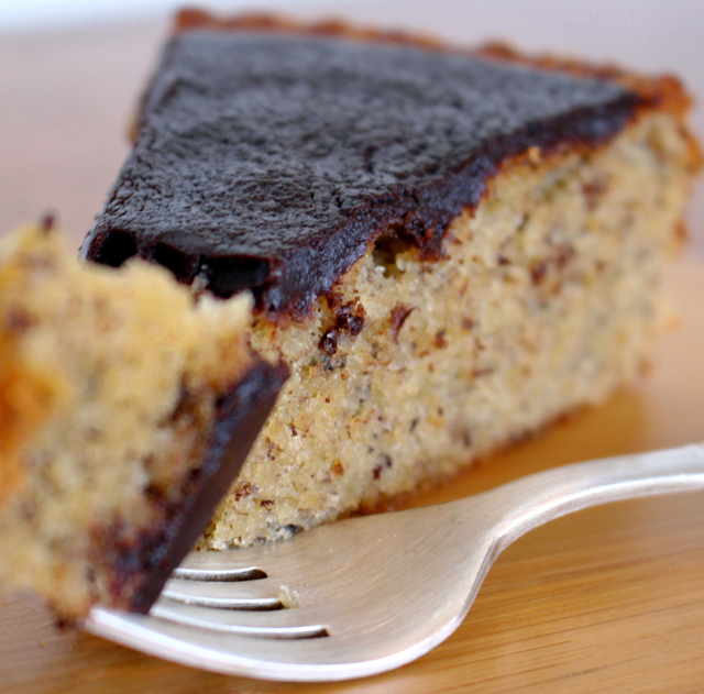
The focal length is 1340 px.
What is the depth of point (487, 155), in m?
0.17
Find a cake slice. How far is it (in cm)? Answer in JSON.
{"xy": [405, 245], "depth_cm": 16.3}
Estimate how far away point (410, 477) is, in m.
0.18
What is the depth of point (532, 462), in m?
0.19
